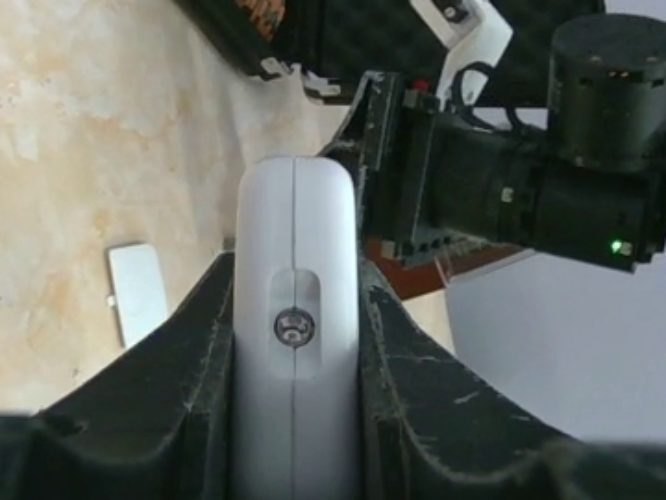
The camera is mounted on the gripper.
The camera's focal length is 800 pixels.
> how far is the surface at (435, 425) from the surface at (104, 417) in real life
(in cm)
3 centimetres
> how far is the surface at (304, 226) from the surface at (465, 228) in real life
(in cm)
32 centimetres
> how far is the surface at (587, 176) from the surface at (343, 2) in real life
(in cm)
27 centimetres
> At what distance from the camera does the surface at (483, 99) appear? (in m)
0.54 metres
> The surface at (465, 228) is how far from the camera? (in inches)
17 inches
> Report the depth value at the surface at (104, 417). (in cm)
8 centimetres
